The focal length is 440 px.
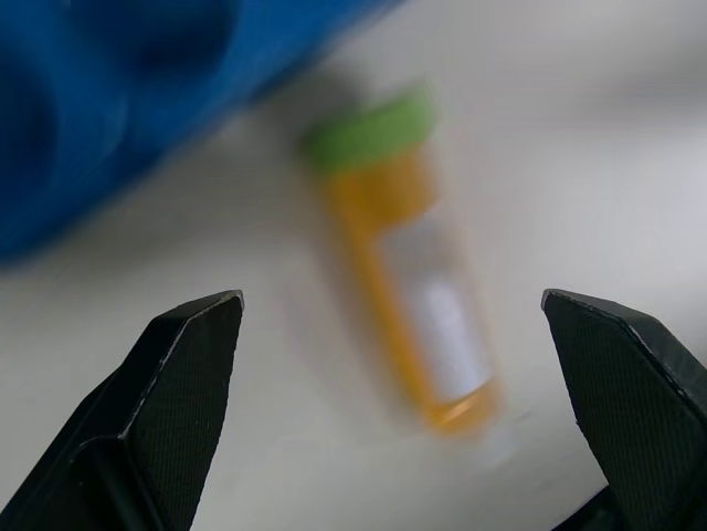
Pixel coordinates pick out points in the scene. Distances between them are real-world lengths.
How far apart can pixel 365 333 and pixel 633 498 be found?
3.36 inches

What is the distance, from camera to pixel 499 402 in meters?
0.17

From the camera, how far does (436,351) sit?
140mm

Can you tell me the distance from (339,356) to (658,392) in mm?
93

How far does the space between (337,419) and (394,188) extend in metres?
0.08

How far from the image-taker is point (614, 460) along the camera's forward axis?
0.07 m

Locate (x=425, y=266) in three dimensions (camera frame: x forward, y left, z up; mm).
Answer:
(141, -23, 1)

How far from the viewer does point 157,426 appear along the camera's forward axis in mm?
62

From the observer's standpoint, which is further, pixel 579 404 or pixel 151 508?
pixel 579 404

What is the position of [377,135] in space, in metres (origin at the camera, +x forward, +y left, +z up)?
(0.105, -0.005, 0.032)

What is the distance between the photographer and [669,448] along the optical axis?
0.06 m

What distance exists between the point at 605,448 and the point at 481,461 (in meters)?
0.10

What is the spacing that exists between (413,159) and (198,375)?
7.2cm

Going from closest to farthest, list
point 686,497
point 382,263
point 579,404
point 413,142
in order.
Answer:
point 686,497, point 579,404, point 413,142, point 382,263

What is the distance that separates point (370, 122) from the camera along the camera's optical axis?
0.10 m

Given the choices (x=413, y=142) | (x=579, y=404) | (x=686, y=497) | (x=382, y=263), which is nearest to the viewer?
(x=686, y=497)

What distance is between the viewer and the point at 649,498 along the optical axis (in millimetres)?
66

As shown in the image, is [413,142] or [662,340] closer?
[662,340]

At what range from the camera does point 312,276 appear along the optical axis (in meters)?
0.13

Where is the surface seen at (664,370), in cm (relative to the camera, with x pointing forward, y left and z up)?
(6.3, -4.5, -1.5)

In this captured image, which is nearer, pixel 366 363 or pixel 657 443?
pixel 657 443

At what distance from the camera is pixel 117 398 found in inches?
2.38

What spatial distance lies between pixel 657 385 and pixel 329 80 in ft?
0.34
